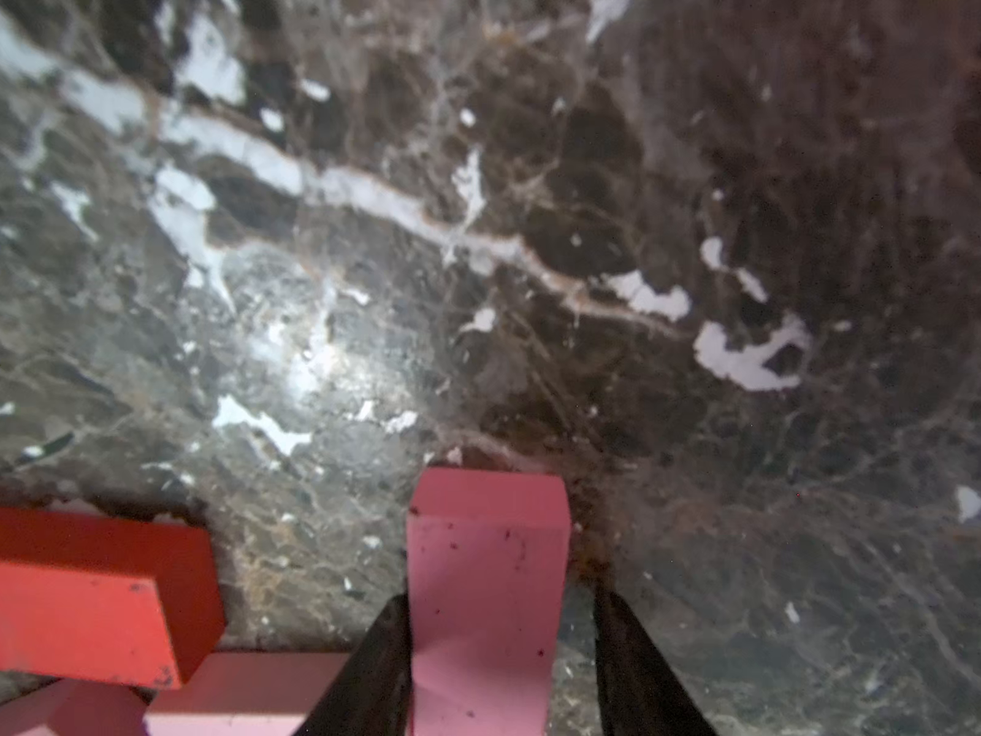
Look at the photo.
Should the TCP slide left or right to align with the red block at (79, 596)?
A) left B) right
A) left
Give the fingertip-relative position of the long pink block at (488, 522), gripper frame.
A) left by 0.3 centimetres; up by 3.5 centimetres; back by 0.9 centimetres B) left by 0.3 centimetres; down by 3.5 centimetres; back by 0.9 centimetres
A) left by 0.3 centimetres; up by 3.5 centimetres; back by 0.9 centimetres
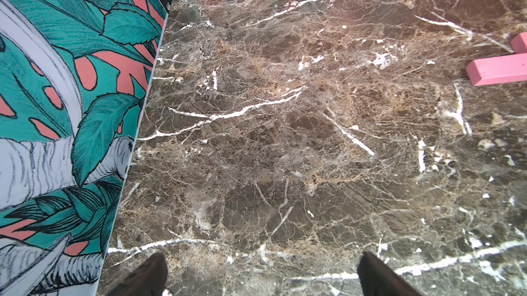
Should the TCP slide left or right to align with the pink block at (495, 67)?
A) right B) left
A) right
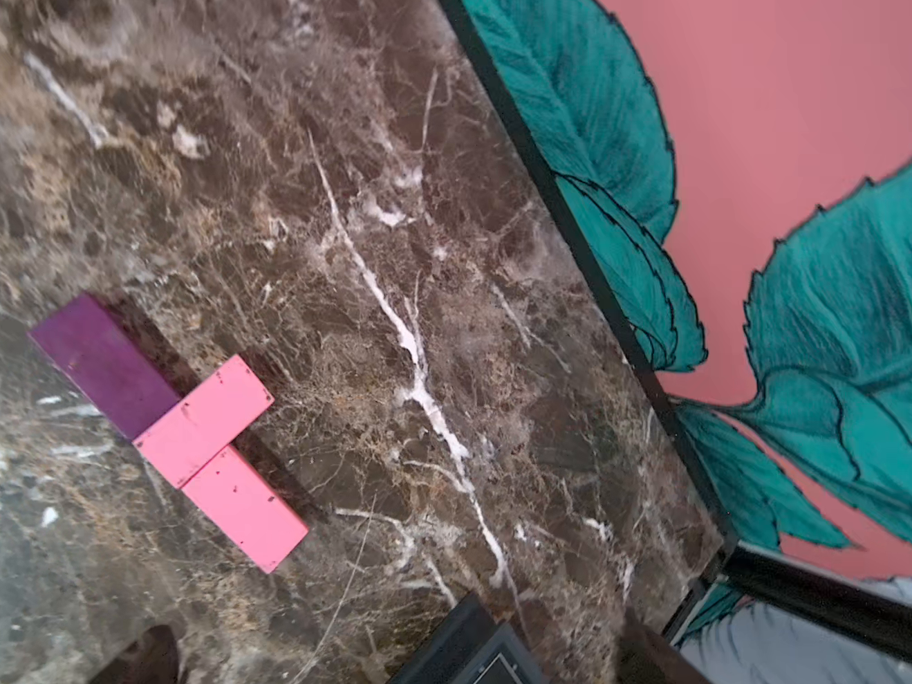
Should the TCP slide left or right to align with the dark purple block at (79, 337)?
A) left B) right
A) left
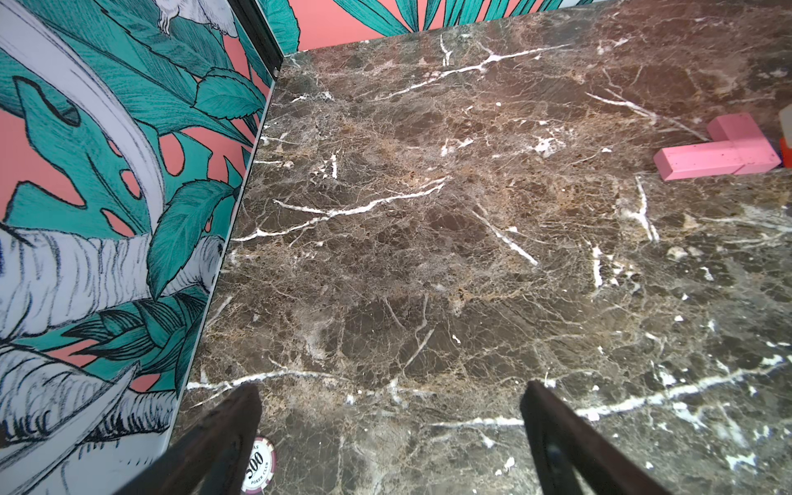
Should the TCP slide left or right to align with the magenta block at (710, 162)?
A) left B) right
B) right
